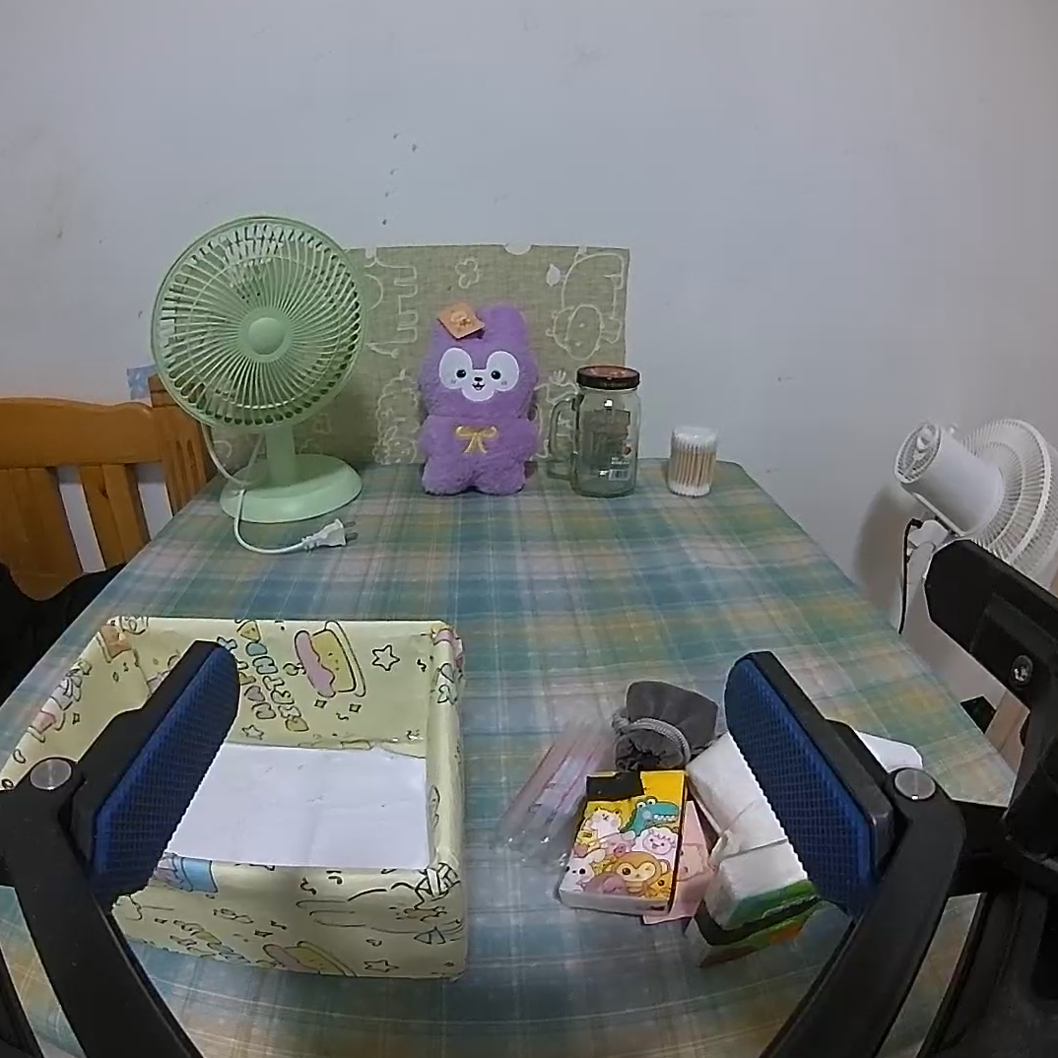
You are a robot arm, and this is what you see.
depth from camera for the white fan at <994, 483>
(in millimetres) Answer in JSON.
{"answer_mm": 609}

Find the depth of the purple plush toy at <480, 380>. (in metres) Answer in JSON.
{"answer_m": 0.682}

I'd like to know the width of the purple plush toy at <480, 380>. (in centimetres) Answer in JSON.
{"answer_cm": 12.8}

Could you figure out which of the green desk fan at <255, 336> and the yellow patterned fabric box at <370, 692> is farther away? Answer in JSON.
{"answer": "green desk fan"}

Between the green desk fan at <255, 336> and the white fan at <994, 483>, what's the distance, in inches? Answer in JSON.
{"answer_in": 36.5}

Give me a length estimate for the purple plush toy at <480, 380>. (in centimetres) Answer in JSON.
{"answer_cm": 18.0}

